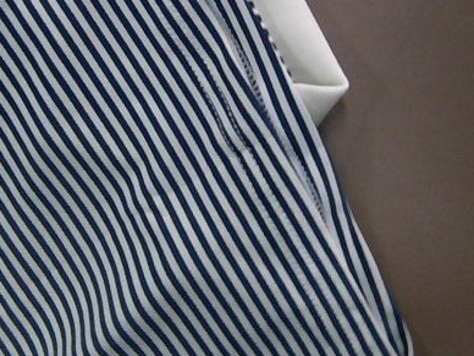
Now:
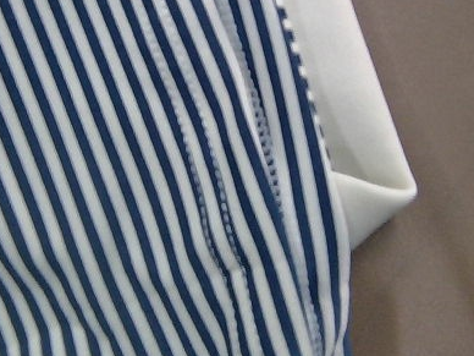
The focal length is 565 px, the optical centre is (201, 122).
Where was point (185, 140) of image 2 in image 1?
[198, 79]
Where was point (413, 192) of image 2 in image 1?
[347, 86]
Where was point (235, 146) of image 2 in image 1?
[229, 77]
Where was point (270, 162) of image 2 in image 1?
[253, 82]
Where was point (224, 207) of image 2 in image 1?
[230, 114]
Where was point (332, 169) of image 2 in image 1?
[294, 82]
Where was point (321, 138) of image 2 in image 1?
[283, 64]
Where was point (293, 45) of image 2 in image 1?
[254, 10]
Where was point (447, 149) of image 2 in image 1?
[372, 54]
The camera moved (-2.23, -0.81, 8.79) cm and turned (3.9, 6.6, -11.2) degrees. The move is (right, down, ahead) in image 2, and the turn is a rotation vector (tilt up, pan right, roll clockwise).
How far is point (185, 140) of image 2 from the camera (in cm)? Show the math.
In image 1: (198, 79)
Lens distortion: small
Without the rotation = (198, 79) rotated by (-3.9, -6.6, 11.2) degrees = (138, 111)
Parallax in x = 138 − 185 = -47 px
Pixels from centre = 138 − 201 = -63 px
Depth = (focal length × move right − pixels from centre × move ahead) / parallax = (565 × (-2.23) − (-63) × 8.79) / (-47) = (-1259.95 − (-553.77)) / (-47) = -706.18 / (-47) = 15.0 cm
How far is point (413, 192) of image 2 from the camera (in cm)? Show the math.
In image 1: (347, 86)
Lens distortion: small
Without the rotation = (347, 86) rotated by (-3.9, -6.6, 11.2) degrees = (280, 147)
Parallax in x = 280 − 413 = -133 px
Pixels from centre = 280 − 201 = 79 px
Depth = (focal length × move right − pixels from centre × move ahead) / parallax = (565 × (-2.23) − 79 × 8.79) / (-133) = (-1259.95 − 694.41) / (-133) = -1954.36 / (-133) = 14.7 cm
